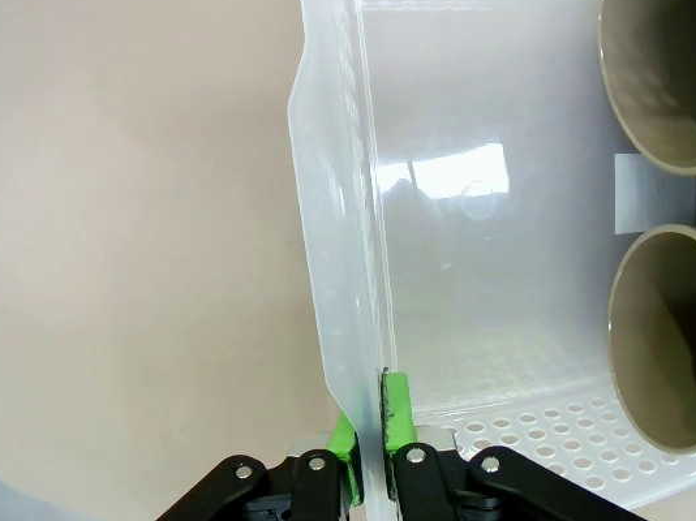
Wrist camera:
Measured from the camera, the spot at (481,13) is 18.9 centimetres away.
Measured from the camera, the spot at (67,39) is 22.1 centimetres away.
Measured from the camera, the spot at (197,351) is 26.0 centimetres away.
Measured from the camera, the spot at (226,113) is 22.1 centimetres away.
